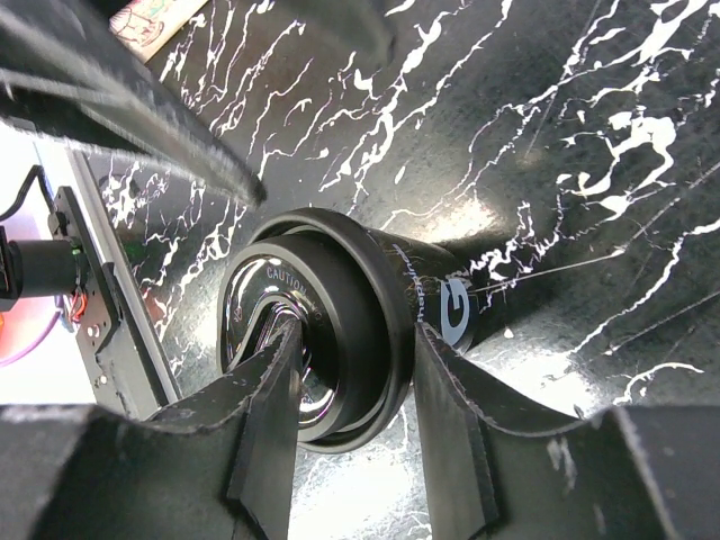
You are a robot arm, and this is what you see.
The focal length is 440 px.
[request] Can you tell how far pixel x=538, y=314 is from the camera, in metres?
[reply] About 0.204 m.
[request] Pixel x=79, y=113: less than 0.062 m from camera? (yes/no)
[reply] No.
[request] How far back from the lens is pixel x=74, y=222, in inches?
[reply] About 19.5 in.
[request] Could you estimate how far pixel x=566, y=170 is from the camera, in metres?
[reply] About 0.193 m.
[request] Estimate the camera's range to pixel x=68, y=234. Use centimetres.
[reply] About 50.7 cm.
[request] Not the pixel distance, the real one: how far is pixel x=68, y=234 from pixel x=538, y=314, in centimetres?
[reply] About 52.6 cm.
